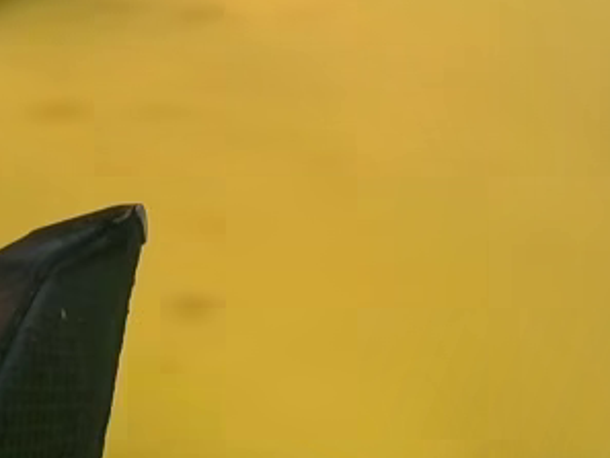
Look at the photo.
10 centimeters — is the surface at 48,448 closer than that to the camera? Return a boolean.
true
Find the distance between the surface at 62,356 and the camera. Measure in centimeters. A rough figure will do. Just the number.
8
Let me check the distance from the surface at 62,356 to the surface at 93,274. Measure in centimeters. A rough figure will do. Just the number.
1
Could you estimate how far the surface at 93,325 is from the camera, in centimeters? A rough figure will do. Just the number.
9
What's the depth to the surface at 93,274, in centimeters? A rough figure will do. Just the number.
9
